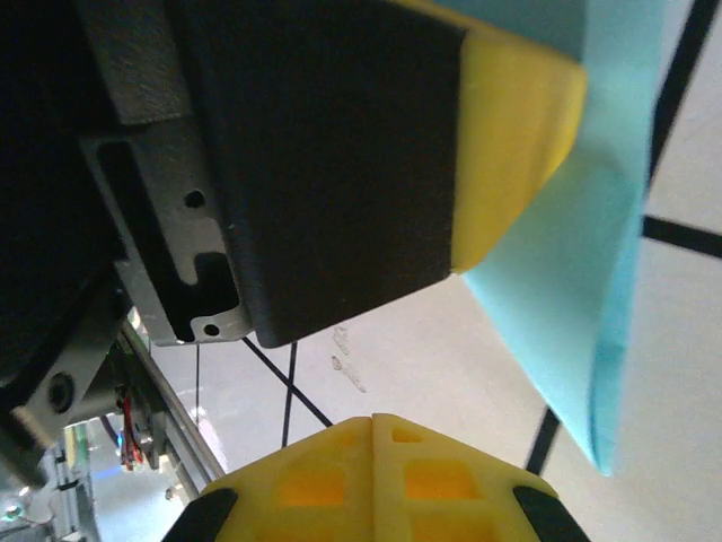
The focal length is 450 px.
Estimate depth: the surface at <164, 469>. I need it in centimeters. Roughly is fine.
Approx. 36 centimeters.
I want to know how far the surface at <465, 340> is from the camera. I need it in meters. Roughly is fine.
Approx. 0.11 meters.
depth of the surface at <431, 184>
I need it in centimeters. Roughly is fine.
Approx. 6 centimeters.
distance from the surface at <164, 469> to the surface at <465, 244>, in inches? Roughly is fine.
Approx. 15 inches.
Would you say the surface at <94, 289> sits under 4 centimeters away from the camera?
No.
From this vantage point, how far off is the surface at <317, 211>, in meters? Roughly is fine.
Approx. 0.06 meters.
